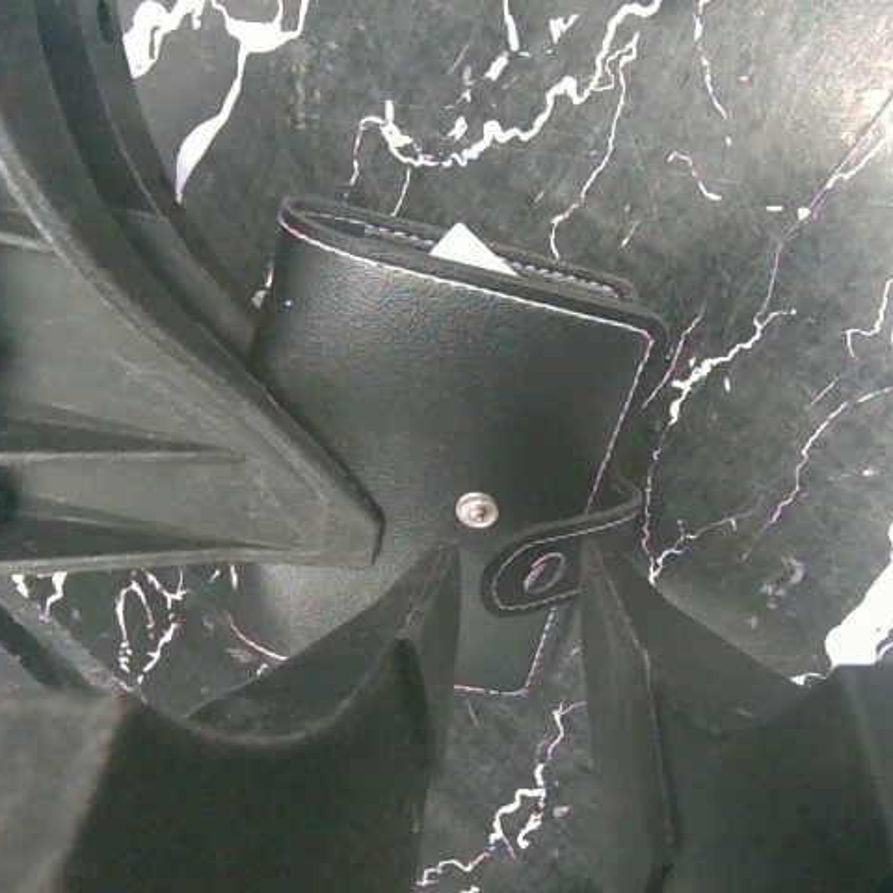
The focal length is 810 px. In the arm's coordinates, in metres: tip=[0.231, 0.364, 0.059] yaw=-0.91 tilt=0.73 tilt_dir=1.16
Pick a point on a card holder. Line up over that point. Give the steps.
Card holder: pixel (460, 373)
Going straight down, the gripper lands at: (547, 532)
Gap right in the picture: about -0.013 m
Gap up in the picture: about 0.033 m
Picture right, in the arm's axes = (cos(yaw), sin(yaw)) = (cos(-0.91), sin(-0.91)) = (0.614, -0.790)
Picture up, in the arm's axes = (-sin(yaw), cos(yaw)) = (0.790, 0.614)
Move = gap right * picture right + gap up * picture up = -0.013 * (0.614, -0.790) + 0.033 * (0.790, 0.614) = (0.018, 0.031) m
New position = tip + move = (0.231, 0.364) + (0.018, 0.031) = (0.249, 0.395) m
Distance to move = sqrt(0.018^2 + 0.031^2) = 0.036 m
Lined up to begin with (within 0.02 m)? 0.036 >= 0.02, so no
